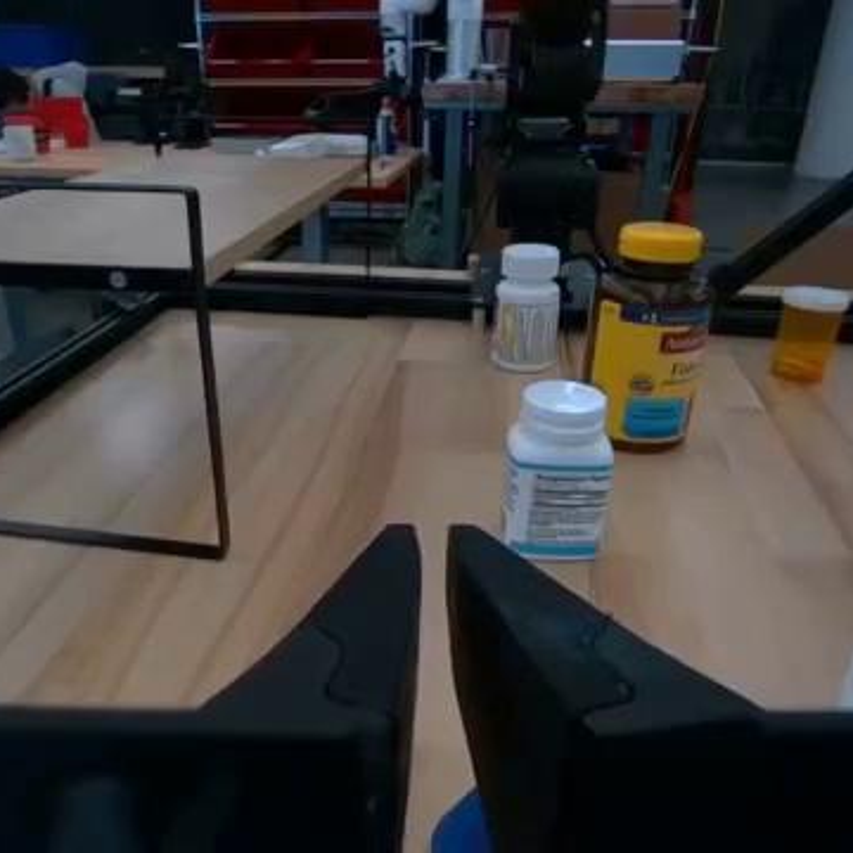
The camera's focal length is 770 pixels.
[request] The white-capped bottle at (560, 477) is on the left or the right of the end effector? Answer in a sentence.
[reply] Horizontally, the white-capped bottle at (560, 477) is offset from the gripper to the right.
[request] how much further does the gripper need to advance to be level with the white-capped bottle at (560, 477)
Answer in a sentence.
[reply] The axial distance from the jaws to the white-capped bottle at (560, 477) is 23.9 centimetres.
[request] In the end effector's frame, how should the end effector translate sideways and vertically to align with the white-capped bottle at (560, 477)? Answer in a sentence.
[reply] To line the gripper up with the white-capped bottle at (560, 477) in its own frame, it should move 7.8 centimetres right and 8.8 centimetres down.
